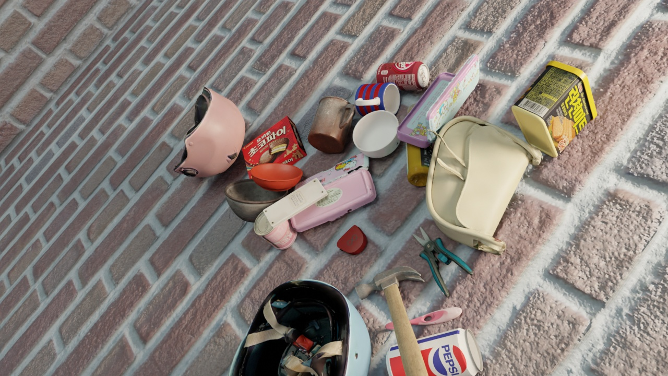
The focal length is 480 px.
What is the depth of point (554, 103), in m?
0.77
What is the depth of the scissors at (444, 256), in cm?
84.1
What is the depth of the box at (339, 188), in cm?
104.5
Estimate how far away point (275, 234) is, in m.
1.02
